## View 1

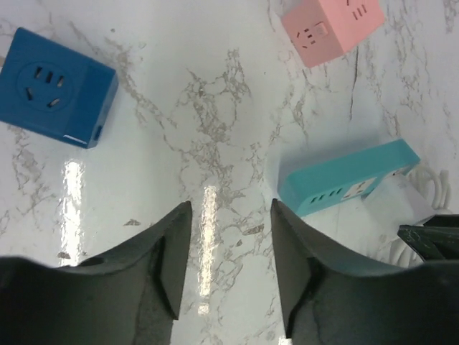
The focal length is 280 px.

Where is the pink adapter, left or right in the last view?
right
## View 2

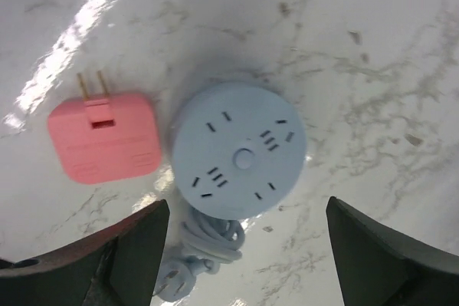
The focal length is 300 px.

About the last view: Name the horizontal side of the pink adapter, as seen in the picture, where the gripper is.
right
